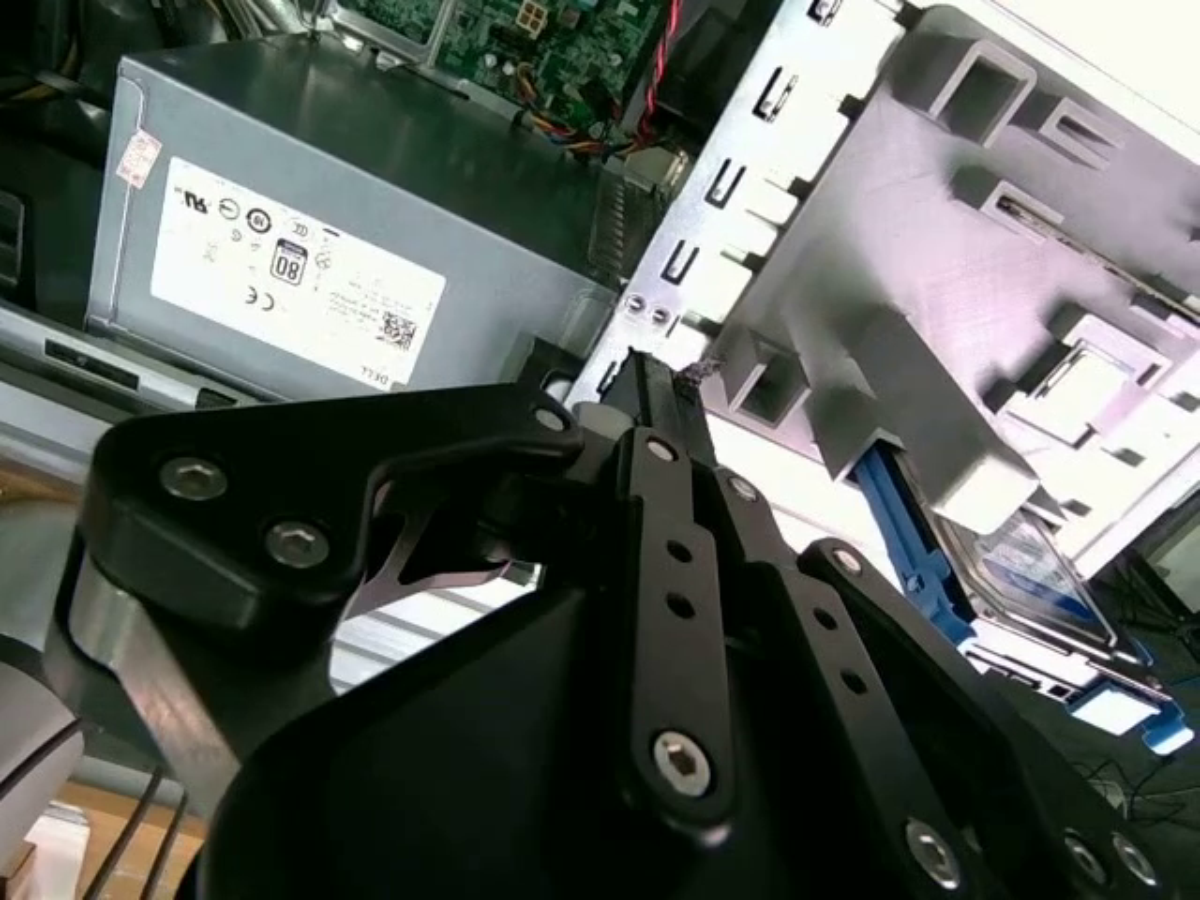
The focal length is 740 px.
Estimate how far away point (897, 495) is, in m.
0.336
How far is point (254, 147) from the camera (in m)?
0.191
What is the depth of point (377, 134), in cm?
22.3
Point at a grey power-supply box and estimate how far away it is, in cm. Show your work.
Pixel: (327, 225)
Opposite edges: (102, 217), (593, 217)
Size in the image = 593 − 102 = 491 px
Physical size ≈ 14.5 cm
Distance = focal length × physical size / size in the image = 740 × 14.5 / 491 = 21.9 cm
